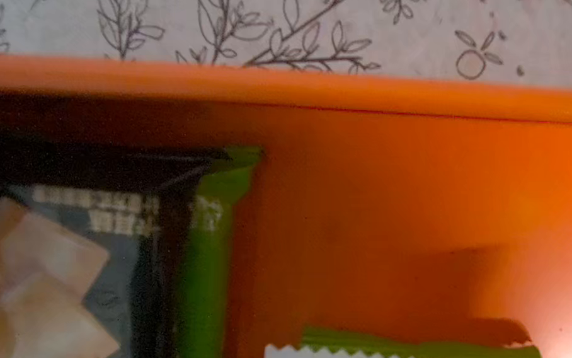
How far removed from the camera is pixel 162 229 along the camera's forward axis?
0.258 ft

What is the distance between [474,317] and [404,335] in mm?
17

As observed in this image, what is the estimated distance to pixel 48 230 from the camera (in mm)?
80

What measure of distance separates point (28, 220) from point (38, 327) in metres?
0.016

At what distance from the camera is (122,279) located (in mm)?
78

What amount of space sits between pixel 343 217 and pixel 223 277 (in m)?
0.027

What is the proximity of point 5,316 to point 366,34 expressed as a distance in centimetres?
8.0

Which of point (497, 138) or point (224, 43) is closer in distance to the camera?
point (497, 138)

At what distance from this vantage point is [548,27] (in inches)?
3.13

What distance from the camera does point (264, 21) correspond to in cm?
9.9

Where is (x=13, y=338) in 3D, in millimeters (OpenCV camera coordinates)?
(-43, 25, 83)

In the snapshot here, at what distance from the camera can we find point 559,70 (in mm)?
79

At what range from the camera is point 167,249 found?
8.0 centimetres

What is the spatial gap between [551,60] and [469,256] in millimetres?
43

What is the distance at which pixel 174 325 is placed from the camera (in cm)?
8.3

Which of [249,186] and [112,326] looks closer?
[112,326]

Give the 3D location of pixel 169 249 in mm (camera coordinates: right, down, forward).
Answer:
(-19, 12, 80)

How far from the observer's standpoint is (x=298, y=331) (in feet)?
0.326

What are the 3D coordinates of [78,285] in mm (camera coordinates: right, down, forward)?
(-32, 17, 79)

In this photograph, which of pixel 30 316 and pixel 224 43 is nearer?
pixel 30 316

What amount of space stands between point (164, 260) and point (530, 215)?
0.234 ft
